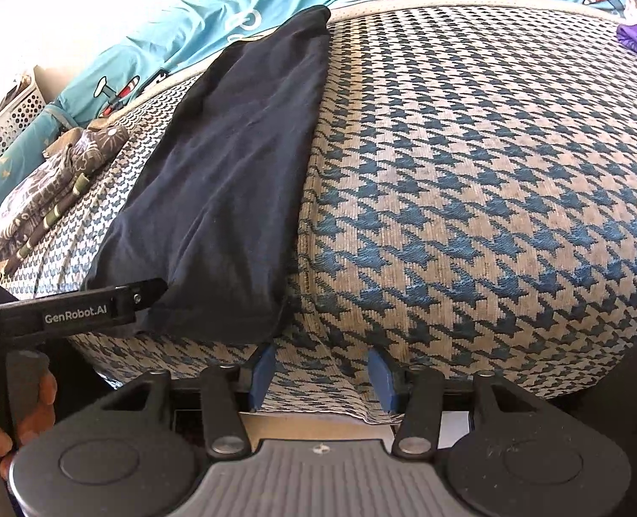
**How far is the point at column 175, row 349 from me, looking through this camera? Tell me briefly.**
The estimated depth of the point at column 175, row 349 from the camera is 207 mm.

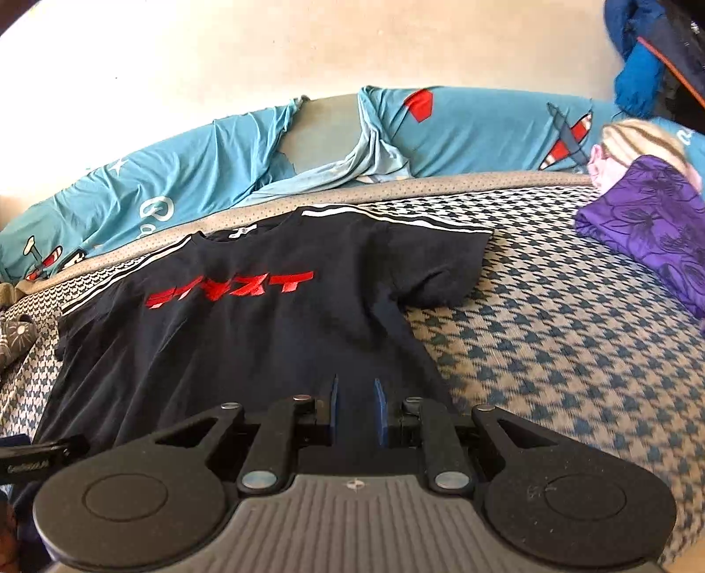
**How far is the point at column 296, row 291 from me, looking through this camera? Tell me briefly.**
The estimated depth of the point at column 296, row 291 from the camera is 316 mm.

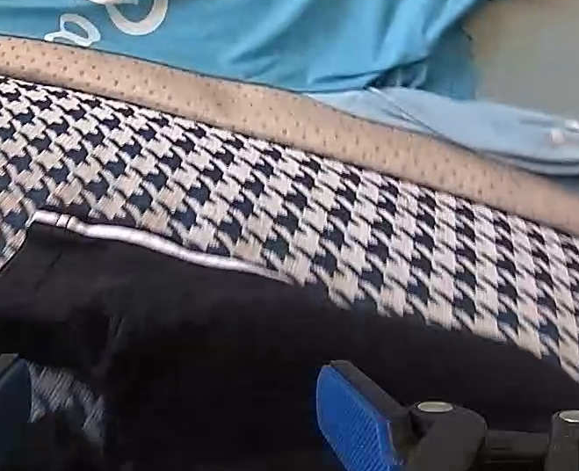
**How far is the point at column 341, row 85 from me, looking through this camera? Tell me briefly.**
The estimated depth of the point at column 341, row 85 from the camera is 424 mm.

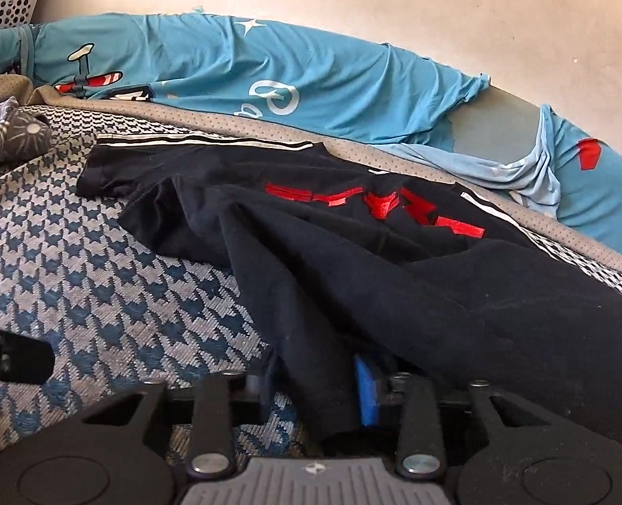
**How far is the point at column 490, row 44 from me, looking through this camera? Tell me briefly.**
The estimated depth of the point at column 490, row 44 from the camera is 447 mm.

